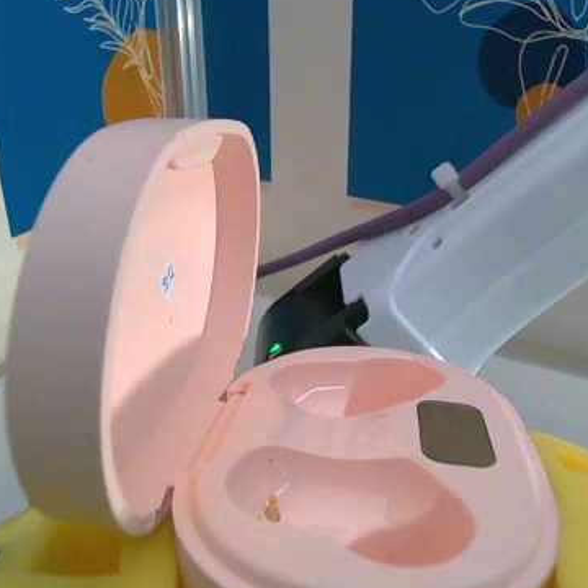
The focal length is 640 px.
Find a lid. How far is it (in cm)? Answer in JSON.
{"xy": [182, 309], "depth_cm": 9.0}
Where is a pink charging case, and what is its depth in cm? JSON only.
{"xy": [334, 485], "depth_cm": 7.0}
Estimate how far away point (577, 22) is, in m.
0.639
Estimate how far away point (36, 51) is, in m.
0.649
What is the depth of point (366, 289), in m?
0.245
